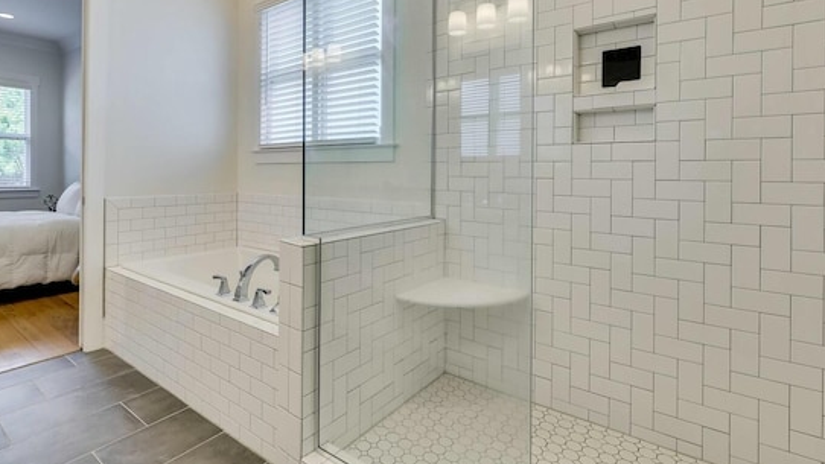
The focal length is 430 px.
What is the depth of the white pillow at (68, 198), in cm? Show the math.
Endpoints: (75, 181), (75, 216)
Real span ≈ 36.4 cm
Span in pixels = 216 − 181 = 35 px
Distance = focal length × real span ÷ span in pixels = 430 × 36.4 ÷ 35 = 447.2 cm
